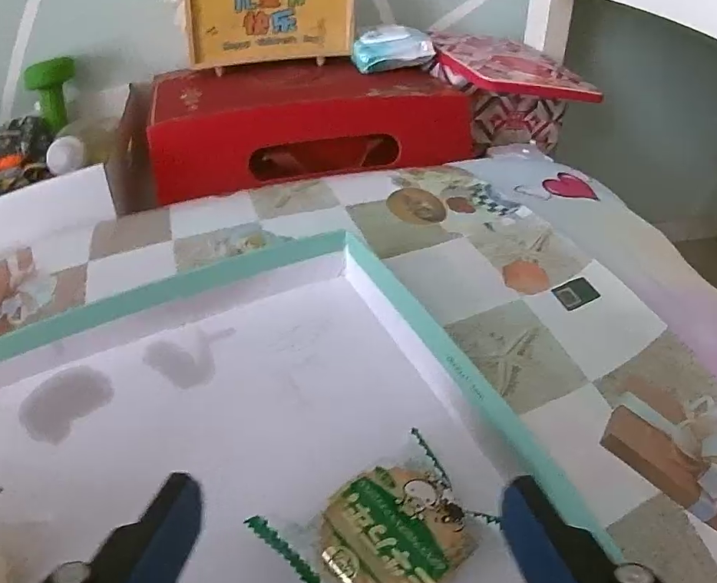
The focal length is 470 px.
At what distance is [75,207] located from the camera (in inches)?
13.47

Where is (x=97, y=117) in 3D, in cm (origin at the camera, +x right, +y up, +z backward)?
(-36.0, 25.5, -56.0)

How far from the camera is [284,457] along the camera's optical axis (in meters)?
0.188

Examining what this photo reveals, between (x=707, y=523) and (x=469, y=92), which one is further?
(x=469, y=92)

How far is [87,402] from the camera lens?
0.204m

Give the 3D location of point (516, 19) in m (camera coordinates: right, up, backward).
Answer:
(0.267, 0.473, -0.683)

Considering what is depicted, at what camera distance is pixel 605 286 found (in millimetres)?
257

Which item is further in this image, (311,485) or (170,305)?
(170,305)

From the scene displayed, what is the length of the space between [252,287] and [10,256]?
0.215 metres

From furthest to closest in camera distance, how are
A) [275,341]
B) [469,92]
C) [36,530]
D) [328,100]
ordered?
[469,92], [328,100], [275,341], [36,530]

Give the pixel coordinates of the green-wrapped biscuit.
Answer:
[394,548]

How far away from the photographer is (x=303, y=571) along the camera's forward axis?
13.3cm

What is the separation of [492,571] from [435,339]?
4.11 inches

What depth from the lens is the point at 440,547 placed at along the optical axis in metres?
0.136

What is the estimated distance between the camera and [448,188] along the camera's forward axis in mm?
367

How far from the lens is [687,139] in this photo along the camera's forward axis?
973 mm

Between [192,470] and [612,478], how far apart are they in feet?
0.607

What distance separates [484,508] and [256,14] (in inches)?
21.74
